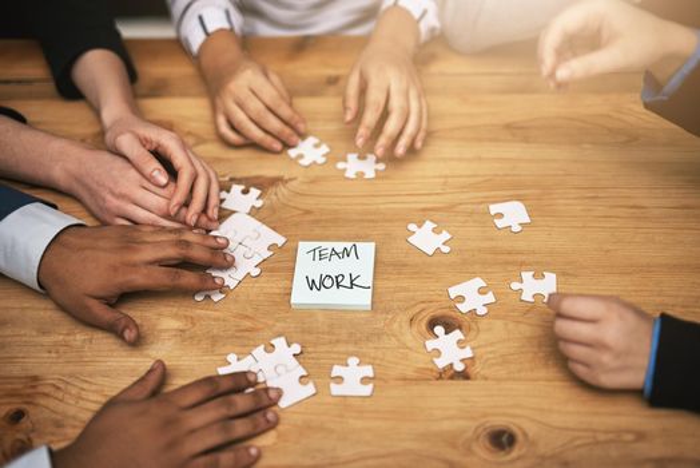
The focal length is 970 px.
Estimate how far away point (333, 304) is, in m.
0.885
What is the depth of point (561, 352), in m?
0.848
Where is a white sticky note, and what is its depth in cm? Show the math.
Location: (333, 276)
Opposite edges: (293, 282), (373, 269)
Size in pixels = √((373 - 293)² + (282 - 269)²) = 81 px
Actual size ≈ 7.6 cm
Distance from the camera = focal length · actual size / size in pixels = 970 · 7.6 / 81 = 91.0 cm
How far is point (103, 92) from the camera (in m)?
1.052
